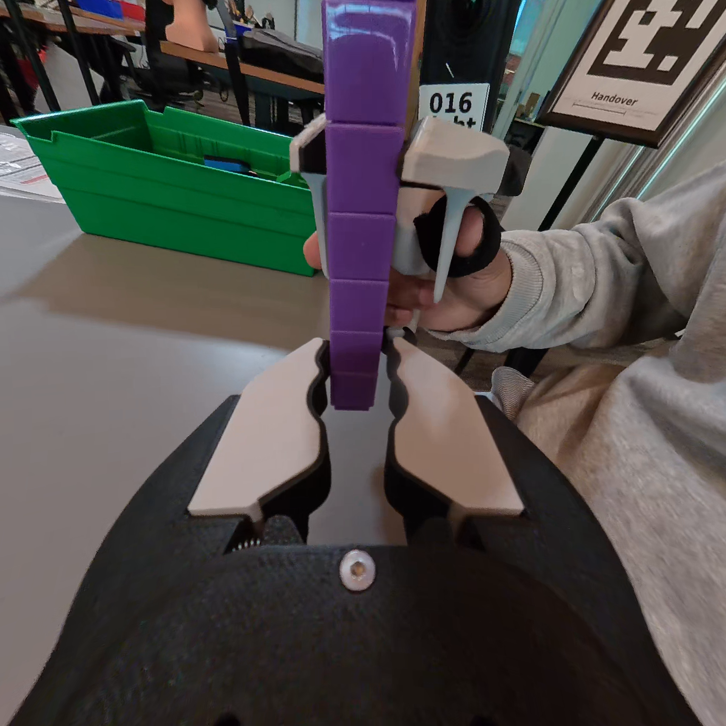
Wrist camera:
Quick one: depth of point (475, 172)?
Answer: Estimated at 9.0 centimeters.
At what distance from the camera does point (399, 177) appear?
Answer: I'd estimate 7.9 centimeters.
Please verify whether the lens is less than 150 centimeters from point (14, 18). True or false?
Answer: True.
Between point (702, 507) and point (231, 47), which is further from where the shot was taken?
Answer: The more distant is point (231, 47).
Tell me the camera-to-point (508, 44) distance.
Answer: Maybe 15.5 centimeters.
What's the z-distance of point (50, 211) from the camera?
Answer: Looks like 36.7 centimeters.
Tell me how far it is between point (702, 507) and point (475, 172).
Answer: About 24.8 centimeters, straight-line.
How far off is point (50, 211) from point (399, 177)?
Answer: My estimate is 50.0 centimeters.
